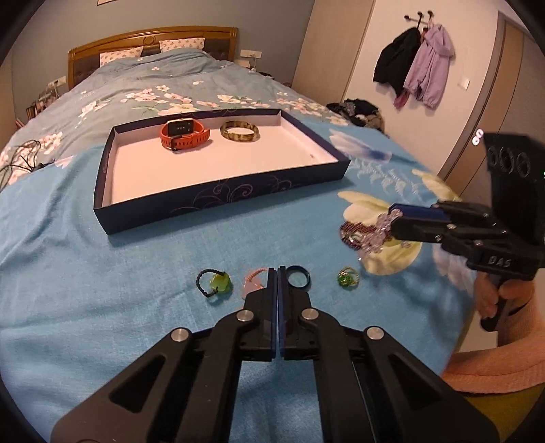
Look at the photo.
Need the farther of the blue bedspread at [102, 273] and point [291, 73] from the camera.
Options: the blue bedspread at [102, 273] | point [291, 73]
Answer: point [291, 73]
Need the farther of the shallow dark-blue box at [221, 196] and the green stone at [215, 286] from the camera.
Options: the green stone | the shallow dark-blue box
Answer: the shallow dark-blue box
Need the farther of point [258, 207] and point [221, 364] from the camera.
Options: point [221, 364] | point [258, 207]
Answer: point [258, 207]
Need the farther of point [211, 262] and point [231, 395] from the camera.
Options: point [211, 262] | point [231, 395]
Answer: point [211, 262]
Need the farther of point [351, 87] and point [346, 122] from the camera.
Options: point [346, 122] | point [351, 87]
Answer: point [351, 87]
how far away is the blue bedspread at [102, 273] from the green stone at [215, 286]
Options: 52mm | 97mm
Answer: 97mm
